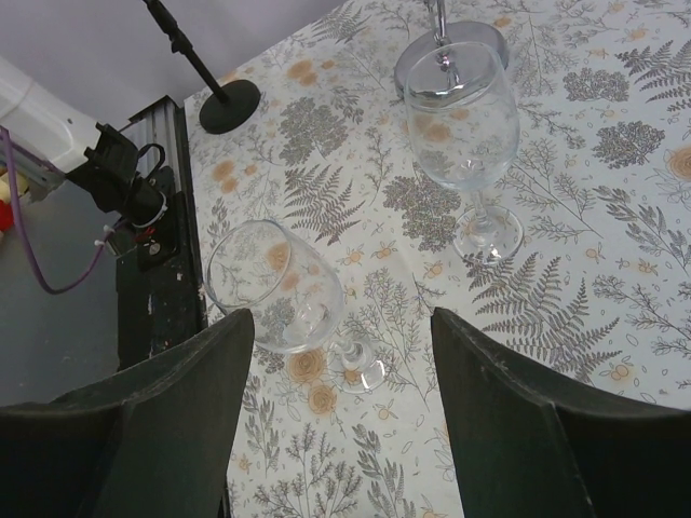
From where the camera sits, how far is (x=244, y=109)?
2.281 feet

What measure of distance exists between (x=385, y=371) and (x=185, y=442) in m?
0.33

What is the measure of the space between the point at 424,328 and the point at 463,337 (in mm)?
298

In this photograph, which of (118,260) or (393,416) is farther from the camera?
(118,260)

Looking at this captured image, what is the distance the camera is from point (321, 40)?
28.57 inches

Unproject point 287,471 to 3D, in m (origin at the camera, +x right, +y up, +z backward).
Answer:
(-0.054, -0.191, -0.388)

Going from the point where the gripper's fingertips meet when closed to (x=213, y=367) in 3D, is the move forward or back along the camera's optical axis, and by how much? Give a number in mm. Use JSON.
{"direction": "back", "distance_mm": 44}

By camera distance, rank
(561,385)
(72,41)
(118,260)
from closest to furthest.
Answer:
(561,385) → (118,260) → (72,41)

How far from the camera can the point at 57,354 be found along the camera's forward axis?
0.59 m

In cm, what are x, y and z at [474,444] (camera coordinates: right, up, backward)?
(3.1, -4.3, -10.1)

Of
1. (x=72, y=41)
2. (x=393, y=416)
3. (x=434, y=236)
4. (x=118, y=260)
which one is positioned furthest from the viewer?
(x=72, y=41)

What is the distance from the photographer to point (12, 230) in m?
0.83

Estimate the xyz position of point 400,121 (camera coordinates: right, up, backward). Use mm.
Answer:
(71, 186, -554)

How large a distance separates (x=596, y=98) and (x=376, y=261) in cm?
29.8

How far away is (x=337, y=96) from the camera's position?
63.1 cm

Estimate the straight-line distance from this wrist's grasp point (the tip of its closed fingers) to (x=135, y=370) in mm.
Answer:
74

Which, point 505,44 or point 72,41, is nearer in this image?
point 505,44

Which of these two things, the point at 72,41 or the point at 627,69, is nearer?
the point at 627,69

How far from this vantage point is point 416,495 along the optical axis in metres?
0.34

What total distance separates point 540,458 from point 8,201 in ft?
3.58

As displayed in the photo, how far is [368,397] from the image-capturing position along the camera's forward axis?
39.3cm

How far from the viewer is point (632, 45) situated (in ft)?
1.55

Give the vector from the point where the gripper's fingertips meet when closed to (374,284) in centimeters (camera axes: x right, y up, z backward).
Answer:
(3.1, -0.3, -30.1)

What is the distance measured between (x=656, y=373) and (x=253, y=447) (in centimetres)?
35.3

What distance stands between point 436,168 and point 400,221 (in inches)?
6.62

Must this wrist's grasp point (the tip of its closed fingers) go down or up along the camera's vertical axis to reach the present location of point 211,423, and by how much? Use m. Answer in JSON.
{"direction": "down", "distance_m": 0.020}

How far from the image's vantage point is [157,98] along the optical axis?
831 millimetres
